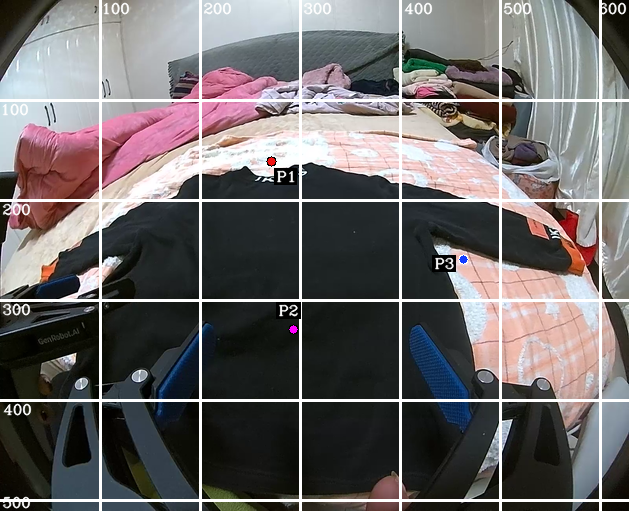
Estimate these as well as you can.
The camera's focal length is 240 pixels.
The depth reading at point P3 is 24.5 cm.
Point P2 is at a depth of 19.5 cm.
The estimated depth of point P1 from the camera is 48.7 cm.
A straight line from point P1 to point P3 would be 41.9 cm long.
